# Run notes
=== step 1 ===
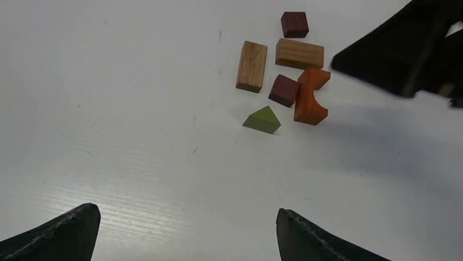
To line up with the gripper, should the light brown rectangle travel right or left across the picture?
Left
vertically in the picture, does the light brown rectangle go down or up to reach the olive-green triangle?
Down
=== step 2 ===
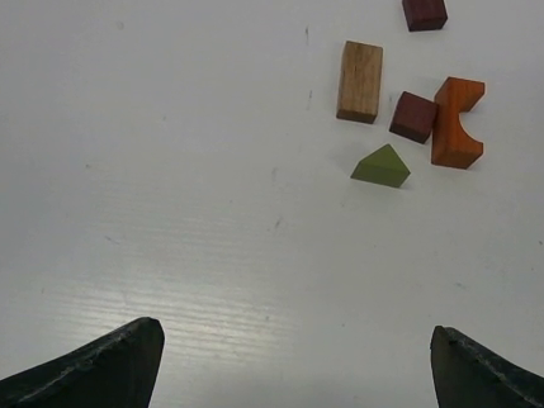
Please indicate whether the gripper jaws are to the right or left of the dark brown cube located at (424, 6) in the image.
Left
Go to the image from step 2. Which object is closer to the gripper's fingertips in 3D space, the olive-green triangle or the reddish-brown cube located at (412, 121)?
The olive-green triangle
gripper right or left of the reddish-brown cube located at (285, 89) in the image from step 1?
Left
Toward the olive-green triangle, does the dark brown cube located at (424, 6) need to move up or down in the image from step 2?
Down
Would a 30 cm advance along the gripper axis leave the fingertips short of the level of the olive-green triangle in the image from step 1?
No
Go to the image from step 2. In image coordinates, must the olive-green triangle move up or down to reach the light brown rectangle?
Up
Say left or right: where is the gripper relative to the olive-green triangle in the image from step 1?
Left
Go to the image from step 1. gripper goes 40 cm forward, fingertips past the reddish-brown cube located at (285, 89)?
Yes
